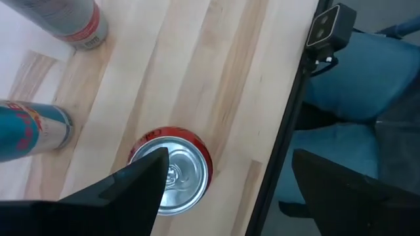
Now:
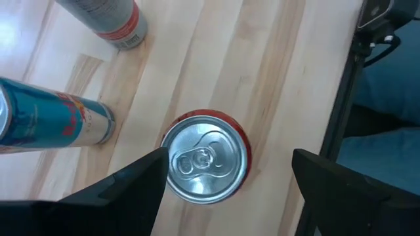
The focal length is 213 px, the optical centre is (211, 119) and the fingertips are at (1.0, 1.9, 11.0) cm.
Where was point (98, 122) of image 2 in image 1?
[56, 130]
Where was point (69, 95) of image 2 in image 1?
[20, 103]
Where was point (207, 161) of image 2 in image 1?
[173, 177]
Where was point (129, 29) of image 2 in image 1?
[89, 31]
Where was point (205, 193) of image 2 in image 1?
[171, 205]
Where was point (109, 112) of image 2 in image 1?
[67, 116]
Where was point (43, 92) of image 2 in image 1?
out of view
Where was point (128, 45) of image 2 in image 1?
[87, 46]
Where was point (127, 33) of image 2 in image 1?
[86, 35]
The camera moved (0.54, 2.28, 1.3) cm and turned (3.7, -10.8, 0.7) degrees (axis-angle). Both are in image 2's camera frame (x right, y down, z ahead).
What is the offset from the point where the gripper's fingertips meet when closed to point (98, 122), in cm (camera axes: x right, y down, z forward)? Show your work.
Match in image 1: (56, 130)
Lens distortion: small
Corrected for the turn = (56, 130) rotated by (-3.7, 10.8, -0.7) degrees = (110, 143)
Disparity in y = 143 - 122 = 21 px
Pixels from centre = 143 - 119 = 24 px
Depth = (focal length × move down - pixels from centre × move ahead) / disparity = (213 × 2.28 - 24 × 1.3) / 21 = (485.64 - 31.2) / 21 = 454.44 / 21 = 21.6 cm
Right of the camera = (x - centre x) × depth / focal length = (98 - 211) × 21.6 / 213 = -11.5 cm
Down from the camera = (y - centre y) × depth / focal length = (122 - 119) × 21.6 / 213 = 0.3 cm
Offset = (right, down, depth) - fingertips = (-11.5, 0.3, 21.6) - (1.0, 1.9, 11.0) = (-12.5, -1.6, 10.6) cm
Between the fingers? no
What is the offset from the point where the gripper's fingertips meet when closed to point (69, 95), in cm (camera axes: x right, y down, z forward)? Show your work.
Match in image 1: (20, 103)
Lens distortion: small
Corrected for the turn = (20, 103) rotated by (-3.7, 10.8, -0.7) degrees = (83, 120)
Disparity in y = 120 - 95 = 25 px
Pixels from centre = 120 - 119 = 1 px
Depth = (focal length × move down - pixels from centre × move ahead) / disparity = (213 × 2.28 - 1 × 1.3) / 25 = (485.64 - 1.3) / 25 = 484.34 / 25 = 19.4 cm
Right of the camera ≈ -13.1 cm
Down from the camera ≈ -2.3 cm
Offset = (right, down, depth) - fingertips = (-13.1, -2.3, 19.4) - (1.0, 1.9, 11.0) = (-14.1, -4.2, 8.4) cm
Between the fingers? no
